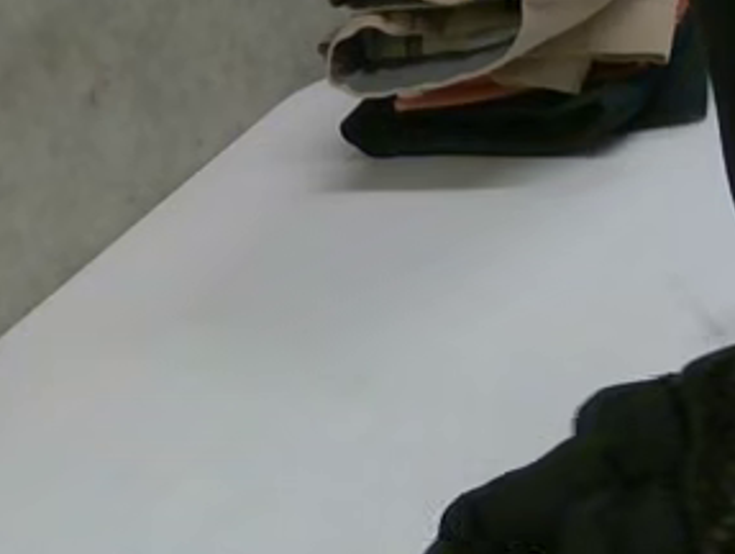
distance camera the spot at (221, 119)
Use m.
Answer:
Close to 0.898 metres.
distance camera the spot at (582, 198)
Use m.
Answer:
Close to 0.542 metres.
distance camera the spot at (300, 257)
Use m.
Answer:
Close to 0.615 metres.
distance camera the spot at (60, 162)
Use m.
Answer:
Close to 0.757 metres.
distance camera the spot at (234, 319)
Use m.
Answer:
Close to 0.580 metres.
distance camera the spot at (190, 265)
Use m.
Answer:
Close to 0.680 metres.
